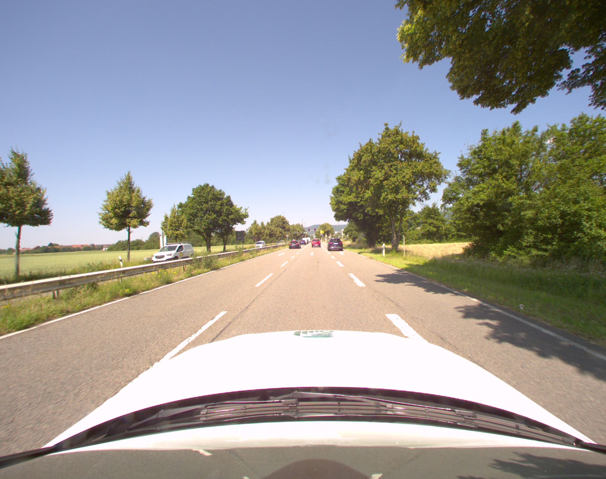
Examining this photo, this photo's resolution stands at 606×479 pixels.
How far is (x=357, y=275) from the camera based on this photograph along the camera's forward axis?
1014 centimetres

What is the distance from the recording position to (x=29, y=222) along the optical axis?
1846 cm

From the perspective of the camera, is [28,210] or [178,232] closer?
[28,210]

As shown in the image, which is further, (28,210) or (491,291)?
(28,210)

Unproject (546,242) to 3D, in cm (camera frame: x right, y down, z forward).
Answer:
(1412, 19, 1379)

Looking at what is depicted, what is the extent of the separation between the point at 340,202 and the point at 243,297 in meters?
26.9

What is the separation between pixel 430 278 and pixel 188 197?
159 ft

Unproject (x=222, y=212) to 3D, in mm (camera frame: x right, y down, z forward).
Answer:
(-15163, -5004, 46741)

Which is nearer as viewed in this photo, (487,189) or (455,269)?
(455,269)

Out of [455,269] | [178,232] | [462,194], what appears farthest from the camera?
[178,232]

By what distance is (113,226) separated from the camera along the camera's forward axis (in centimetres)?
2731

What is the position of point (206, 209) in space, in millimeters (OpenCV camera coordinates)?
(-17664, -5397, 45530)

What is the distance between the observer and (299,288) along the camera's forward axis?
7676 mm

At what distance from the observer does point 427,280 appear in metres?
8.36

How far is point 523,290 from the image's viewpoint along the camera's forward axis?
6371 mm

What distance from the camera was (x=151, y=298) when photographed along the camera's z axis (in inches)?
273

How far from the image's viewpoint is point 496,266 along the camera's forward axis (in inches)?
376

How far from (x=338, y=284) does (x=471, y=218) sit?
17934 millimetres

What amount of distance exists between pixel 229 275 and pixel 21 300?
20.2 feet

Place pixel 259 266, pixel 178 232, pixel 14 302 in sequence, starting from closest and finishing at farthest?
pixel 14 302 < pixel 259 266 < pixel 178 232

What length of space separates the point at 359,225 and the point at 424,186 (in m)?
13.8

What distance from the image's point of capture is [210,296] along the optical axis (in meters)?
6.95

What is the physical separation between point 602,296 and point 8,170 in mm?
30821
